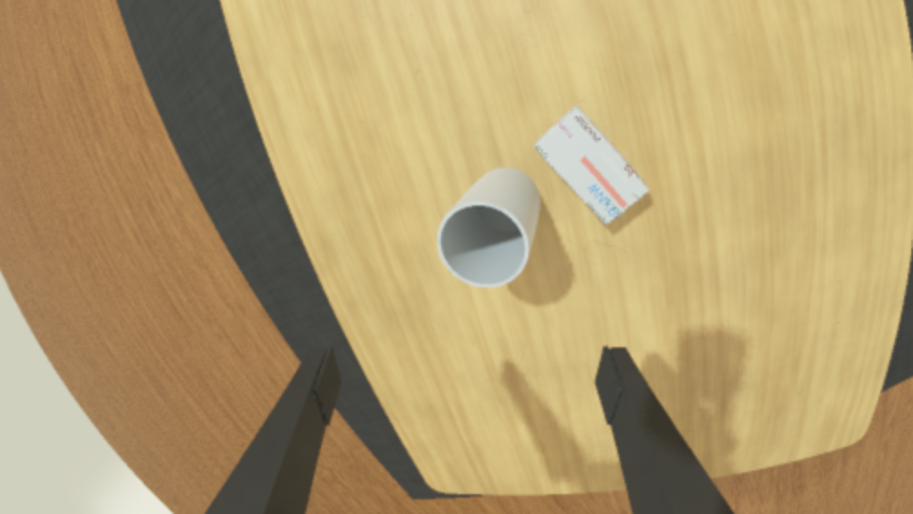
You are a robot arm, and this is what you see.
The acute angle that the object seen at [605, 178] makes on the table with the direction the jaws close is 43°.
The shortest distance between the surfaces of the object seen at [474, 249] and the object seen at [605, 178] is 1.6 centimetres.
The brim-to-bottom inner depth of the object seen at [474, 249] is 5.9 centimetres.
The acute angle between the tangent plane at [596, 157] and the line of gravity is 90°.
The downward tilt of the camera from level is 59°.
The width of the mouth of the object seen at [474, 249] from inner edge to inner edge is 3.7 centimetres.
